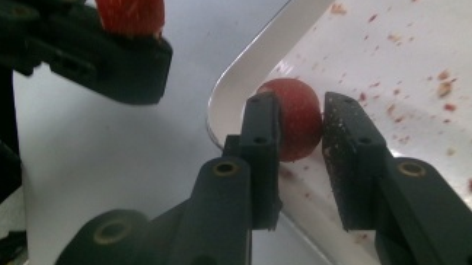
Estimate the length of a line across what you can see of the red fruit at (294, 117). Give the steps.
True size ≈ 2.6 cm
Opposite edges: (281, 79), (308, 155)
Apparent size = √((308 − 281)² + (155 − 79)²) = 81 px
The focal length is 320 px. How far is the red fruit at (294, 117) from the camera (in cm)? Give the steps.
Depth = focal length × true size / apparent size = 320 × 2.6 / 81 = 10.3 cm
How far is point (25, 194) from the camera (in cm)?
21.8
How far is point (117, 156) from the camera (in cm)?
19.2
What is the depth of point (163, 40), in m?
0.110
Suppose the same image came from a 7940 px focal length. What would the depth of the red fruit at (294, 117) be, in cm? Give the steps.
Depth = focal length × true size / apparent size = 7940 × 2.6 / 81 = 254.9 cm
